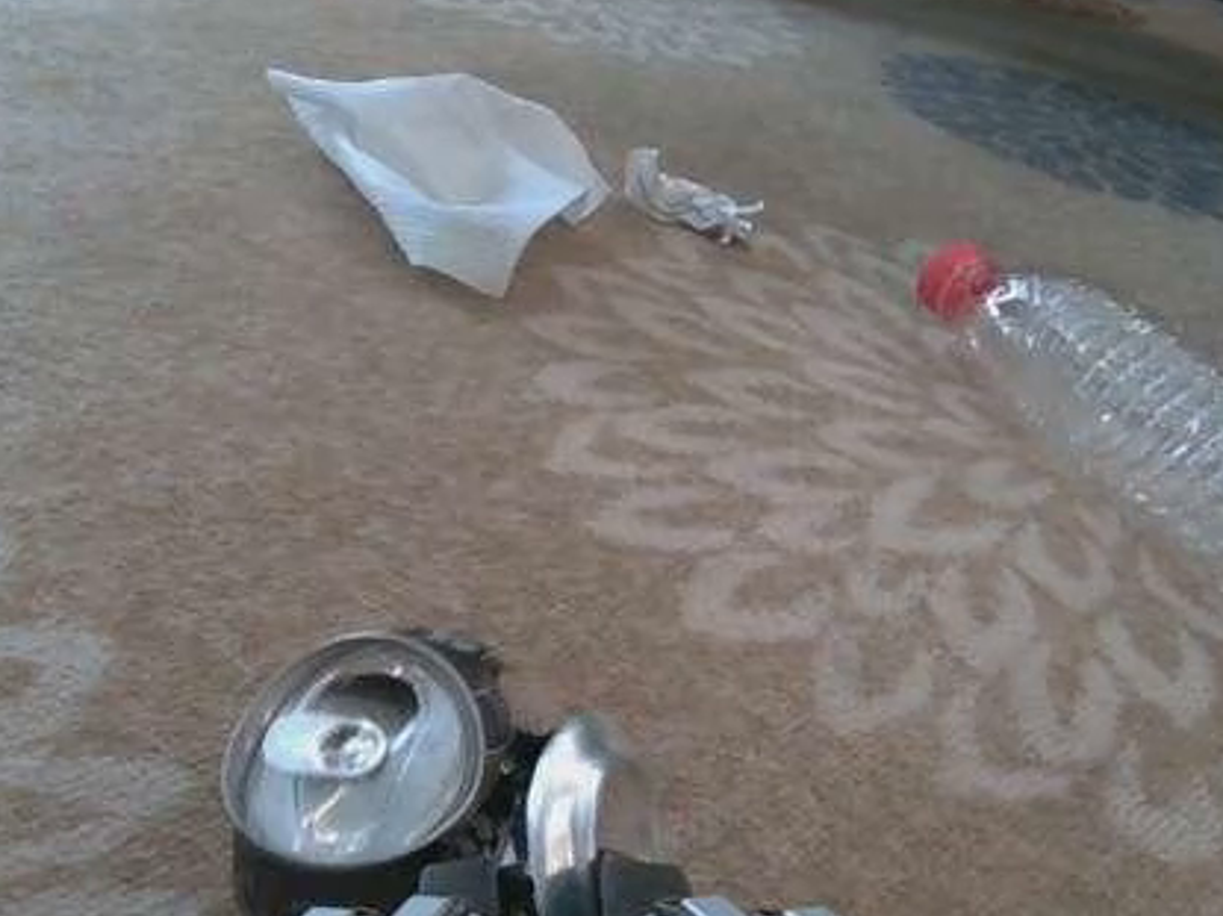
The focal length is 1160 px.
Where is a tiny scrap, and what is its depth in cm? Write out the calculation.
Location: (696, 195)
Edge pixels: (625, 167), (751, 232)
Size in the image = sqrt((751 - 625)^2 + (232 - 167)^2) = 142 px
Physical size: about 7.3 cm
Distance = focal length * physical size / size in the image = 1160 * 7.3 / 142 = 59.6 cm
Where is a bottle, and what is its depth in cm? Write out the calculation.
Location: (1189, 437)
Edge pixels: (1122, 498), (1216, 363)
Size in the image = sqrt((1216 - 1122)^2 + (498 - 363)^2) = 165 px
Physical size: about 5.9 cm
Distance = focal length * physical size / size in the image = 1160 * 5.9 / 165 = 41.5 cm
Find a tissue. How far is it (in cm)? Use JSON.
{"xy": [440, 172], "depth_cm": 53.4}
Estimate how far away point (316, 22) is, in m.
0.770
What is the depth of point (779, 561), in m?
0.383
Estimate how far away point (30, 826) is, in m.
0.251
